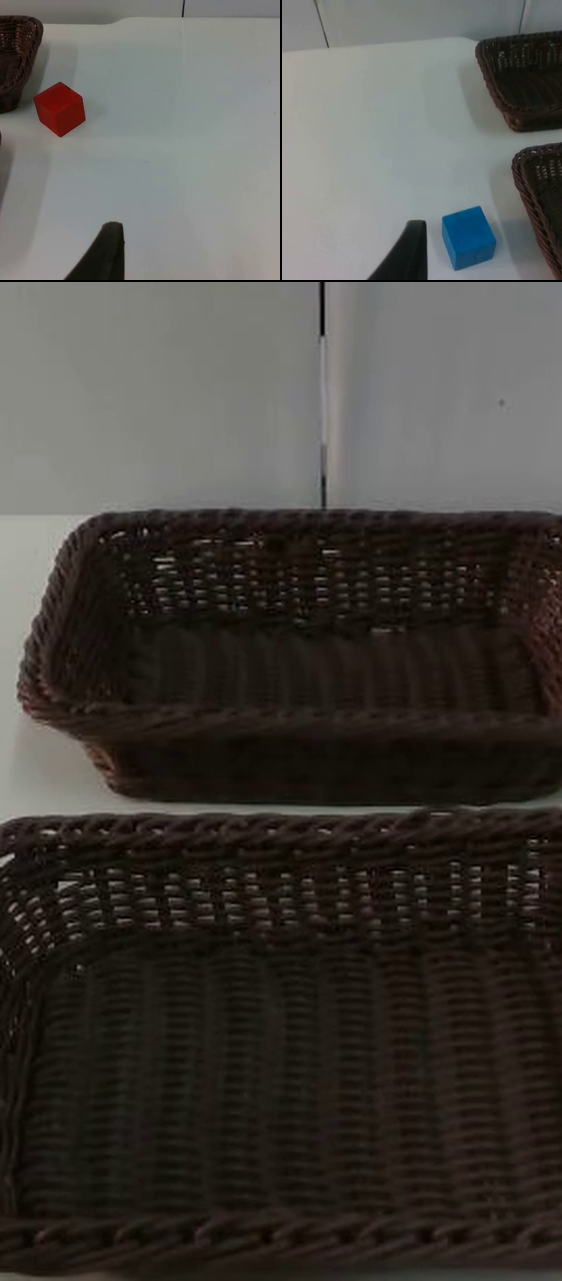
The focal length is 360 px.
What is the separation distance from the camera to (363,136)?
0.57 metres

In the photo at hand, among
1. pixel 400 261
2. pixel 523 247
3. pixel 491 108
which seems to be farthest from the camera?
pixel 491 108

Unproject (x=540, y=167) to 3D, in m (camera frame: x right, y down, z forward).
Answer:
(0.158, 0.037, 0.470)

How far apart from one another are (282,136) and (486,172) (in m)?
0.32

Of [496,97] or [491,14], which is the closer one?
[496,97]

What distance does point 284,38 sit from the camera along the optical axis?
705 millimetres

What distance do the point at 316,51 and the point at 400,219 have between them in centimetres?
42.1

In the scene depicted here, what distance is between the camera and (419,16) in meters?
0.70

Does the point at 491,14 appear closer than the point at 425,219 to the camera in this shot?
No

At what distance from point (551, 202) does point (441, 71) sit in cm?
32.6

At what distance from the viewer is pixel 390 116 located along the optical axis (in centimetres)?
59.8

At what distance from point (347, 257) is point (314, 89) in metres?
0.33

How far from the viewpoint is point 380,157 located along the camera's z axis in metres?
0.54

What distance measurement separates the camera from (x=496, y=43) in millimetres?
612

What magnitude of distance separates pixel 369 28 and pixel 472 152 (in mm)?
342

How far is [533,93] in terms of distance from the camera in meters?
0.60

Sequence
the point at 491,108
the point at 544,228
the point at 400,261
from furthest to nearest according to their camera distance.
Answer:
the point at 491,108, the point at 544,228, the point at 400,261

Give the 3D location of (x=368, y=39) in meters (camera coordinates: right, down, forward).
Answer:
(-0.106, -0.200, 0.729)

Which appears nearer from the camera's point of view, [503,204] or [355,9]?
[503,204]

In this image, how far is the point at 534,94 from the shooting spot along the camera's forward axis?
0.60 meters

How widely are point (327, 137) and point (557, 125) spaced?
14.14 inches

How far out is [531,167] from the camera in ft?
1.52

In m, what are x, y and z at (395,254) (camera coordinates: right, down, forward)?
(-0.007, 0.030, 0.092)
